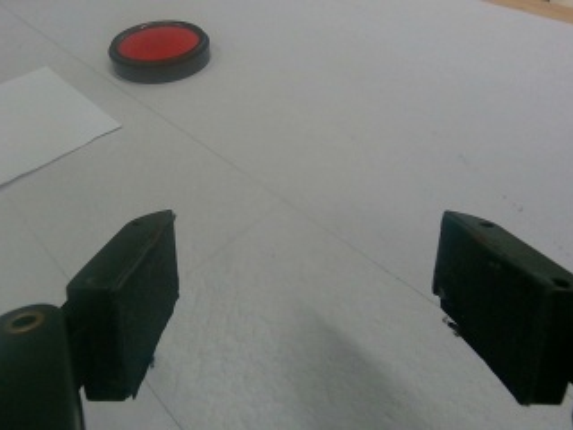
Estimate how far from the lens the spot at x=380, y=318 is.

approx. 6 inches

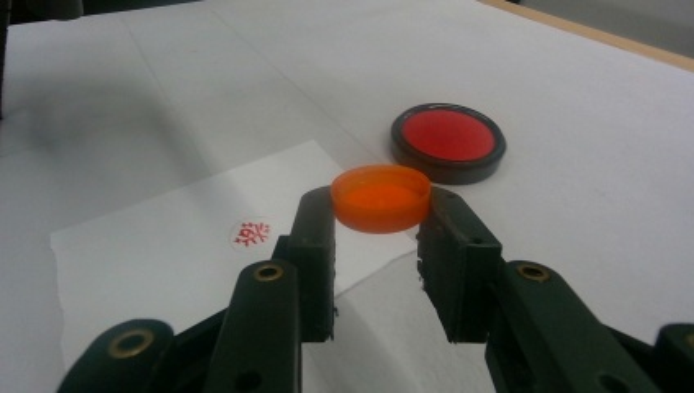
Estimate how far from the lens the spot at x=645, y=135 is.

approx. 9 inches

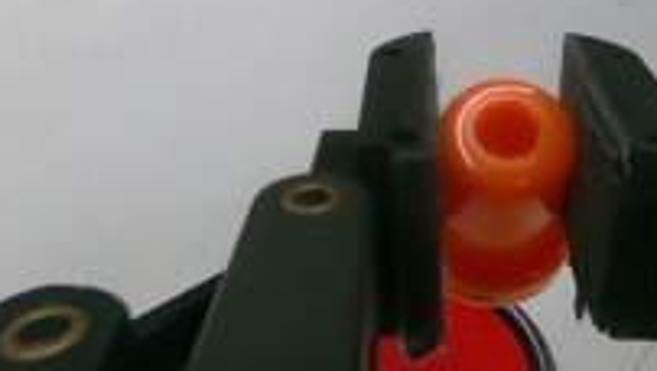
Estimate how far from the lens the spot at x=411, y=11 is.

approx. 12 inches

